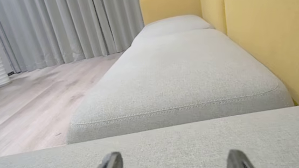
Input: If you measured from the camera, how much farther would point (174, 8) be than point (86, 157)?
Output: About 2428mm
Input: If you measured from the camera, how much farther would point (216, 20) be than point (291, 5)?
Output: About 1055mm
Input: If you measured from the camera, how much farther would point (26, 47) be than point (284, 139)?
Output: About 3512mm
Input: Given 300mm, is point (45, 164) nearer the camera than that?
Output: No
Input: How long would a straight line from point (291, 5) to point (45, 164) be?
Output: About 621mm
